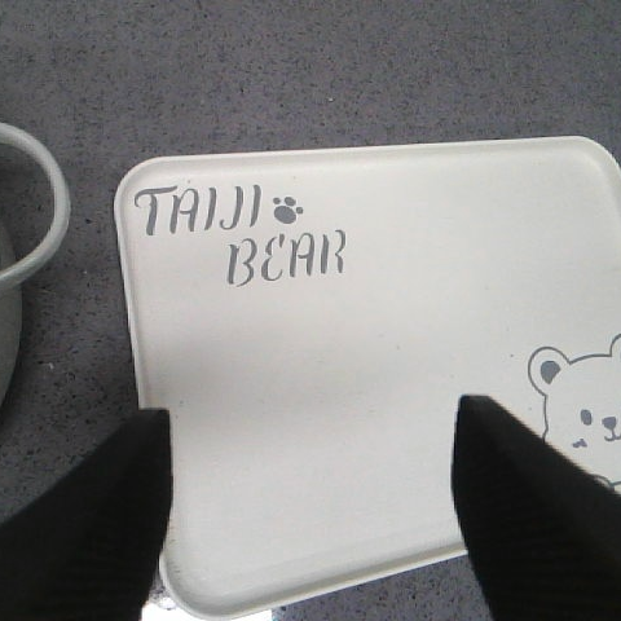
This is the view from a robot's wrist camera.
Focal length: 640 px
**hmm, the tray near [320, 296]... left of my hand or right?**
right

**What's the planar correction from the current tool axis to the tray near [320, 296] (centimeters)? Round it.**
right: 1 centimeter and down: 8 centimeters

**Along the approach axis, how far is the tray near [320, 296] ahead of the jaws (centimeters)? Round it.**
about 27 centimeters

